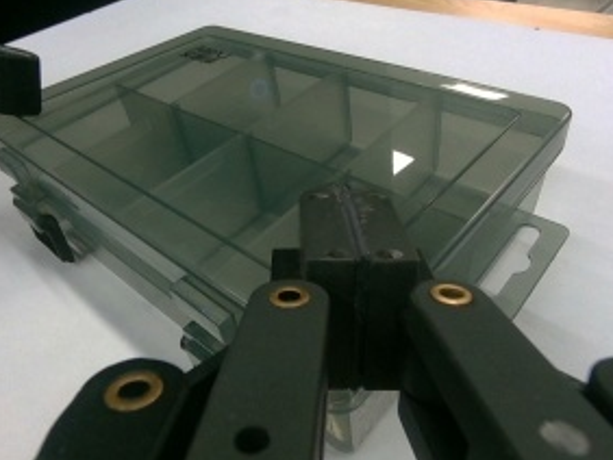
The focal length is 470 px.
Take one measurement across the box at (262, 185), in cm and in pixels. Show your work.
Real span ≈ 20.3 cm
Opposite edges: (26, 220), (564, 142)
Span in pixels = sqrt((564 - 26)^2 + (220 - 142)^2) = 544 px
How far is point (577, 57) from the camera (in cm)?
28.7
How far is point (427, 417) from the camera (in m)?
0.070
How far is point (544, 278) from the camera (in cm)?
16.9
